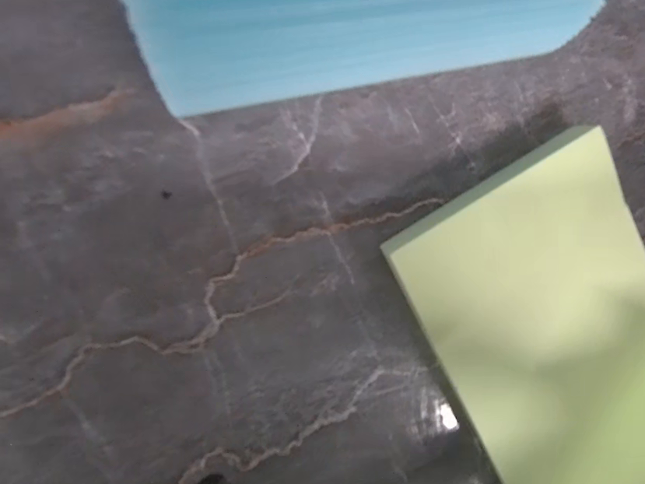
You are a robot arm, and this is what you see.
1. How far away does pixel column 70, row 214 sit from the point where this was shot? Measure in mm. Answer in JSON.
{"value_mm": 100}
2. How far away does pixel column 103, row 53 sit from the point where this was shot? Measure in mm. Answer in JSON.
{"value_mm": 98}
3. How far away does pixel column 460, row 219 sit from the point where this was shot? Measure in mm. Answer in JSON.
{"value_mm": 101}
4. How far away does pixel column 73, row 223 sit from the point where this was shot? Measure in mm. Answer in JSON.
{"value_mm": 100}
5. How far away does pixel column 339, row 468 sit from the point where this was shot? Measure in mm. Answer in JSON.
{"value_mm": 109}
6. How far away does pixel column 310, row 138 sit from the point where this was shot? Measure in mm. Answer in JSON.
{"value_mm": 103}
